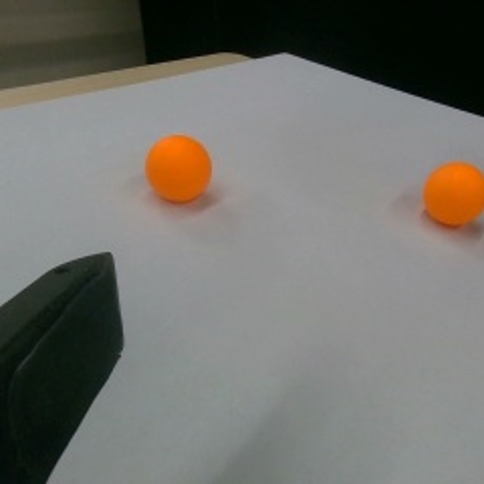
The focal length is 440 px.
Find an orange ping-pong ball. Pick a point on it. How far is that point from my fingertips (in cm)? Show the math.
Where the fingertips would meet: at (315, 271), depth: about 11.4 cm
Orange ping-pong ball: at (178, 166), depth: about 25.5 cm
Ahead = object depth - fingertip depth = 25.5 - 11.4 = 14.1 cm
Right of the fingertips: about -6.8 cm
Down from the fingertips: about -5.2 cm
Distance = sqrt(ahead^2 + right^2 + down^2) = sqrt(14.1^2 + (-6.8)^2 + (-5.2)^2) = 16.5 cm
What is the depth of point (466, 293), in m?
0.237
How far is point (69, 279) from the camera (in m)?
0.073
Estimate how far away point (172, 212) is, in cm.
26.5
